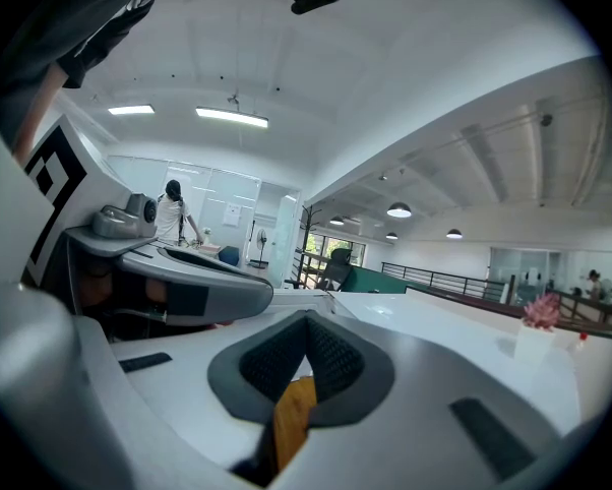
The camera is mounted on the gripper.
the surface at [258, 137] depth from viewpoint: 293.1 centimetres.
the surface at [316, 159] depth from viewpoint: 334.8 centimetres.
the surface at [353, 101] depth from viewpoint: 187.9 centimetres.
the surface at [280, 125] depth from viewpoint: 276.3 centimetres.
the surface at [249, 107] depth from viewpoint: 227.9 centimetres.
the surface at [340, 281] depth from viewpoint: 136.8 centimetres.
